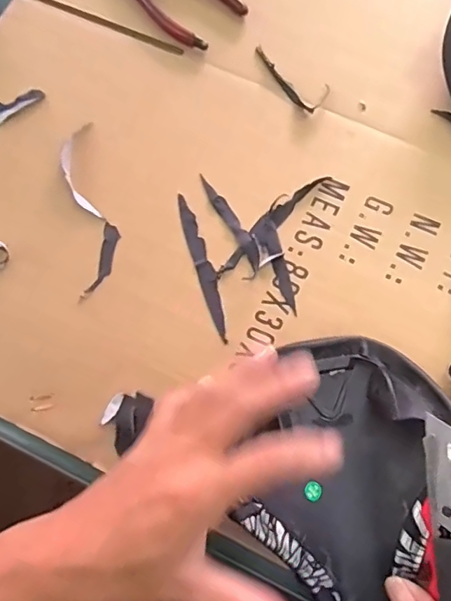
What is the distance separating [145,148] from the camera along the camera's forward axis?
384 mm

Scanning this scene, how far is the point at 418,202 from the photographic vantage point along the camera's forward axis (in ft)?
1.138

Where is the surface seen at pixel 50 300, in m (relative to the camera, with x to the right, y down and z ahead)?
(-0.118, 0.000, 0.363)

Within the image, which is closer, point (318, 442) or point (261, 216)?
point (318, 442)

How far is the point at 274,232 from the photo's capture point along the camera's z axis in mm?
353

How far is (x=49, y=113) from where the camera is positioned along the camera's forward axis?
40.3cm

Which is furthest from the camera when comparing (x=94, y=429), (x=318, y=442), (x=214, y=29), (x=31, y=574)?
(x=214, y=29)

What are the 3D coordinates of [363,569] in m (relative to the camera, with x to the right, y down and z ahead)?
(0.077, 0.150, 0.273)

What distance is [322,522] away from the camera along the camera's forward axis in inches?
11.00

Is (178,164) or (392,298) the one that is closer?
(392,298)

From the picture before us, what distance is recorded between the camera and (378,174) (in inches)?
14.01

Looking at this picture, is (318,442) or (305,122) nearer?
(318,442)

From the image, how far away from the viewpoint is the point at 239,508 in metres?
0.257

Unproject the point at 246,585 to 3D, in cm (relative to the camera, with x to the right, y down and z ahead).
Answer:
(1.0, 13.3, 23.4)

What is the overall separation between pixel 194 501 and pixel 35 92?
0.332m

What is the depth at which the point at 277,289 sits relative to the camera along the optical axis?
13.51 inches

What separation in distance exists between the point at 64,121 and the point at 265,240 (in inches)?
6.98

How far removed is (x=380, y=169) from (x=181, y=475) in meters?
0.249

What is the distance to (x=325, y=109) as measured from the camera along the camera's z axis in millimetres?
374

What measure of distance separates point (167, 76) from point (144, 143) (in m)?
0.059

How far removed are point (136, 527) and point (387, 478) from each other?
13.9 centimetres

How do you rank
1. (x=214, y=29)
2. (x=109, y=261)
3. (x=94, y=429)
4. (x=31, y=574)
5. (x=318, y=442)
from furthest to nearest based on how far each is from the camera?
(x=214, y=29), (x=109, y=261), (x=94, y=429), (x=318, y=442), (x=31, y=574)

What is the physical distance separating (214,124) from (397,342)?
208mm
